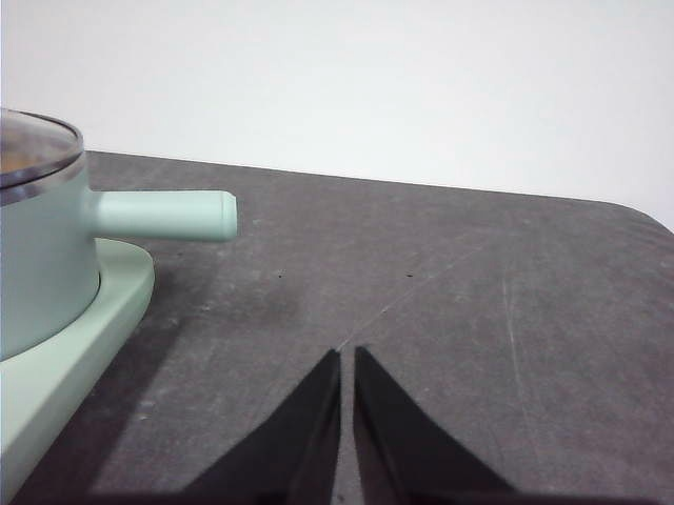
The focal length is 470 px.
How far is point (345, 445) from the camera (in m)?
0.28
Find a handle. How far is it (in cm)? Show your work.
Location: (151, 215)
Edge pixels: (162, 192), (162, 238)
Size in the image = 238 - 192 = 46 px
Actual size: about 2.7 cm
Depth = focal length * actual size / size in the image = 470 * 2.7 / 46 = 27.6 cm
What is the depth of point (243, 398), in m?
0.30
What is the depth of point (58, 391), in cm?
22.8
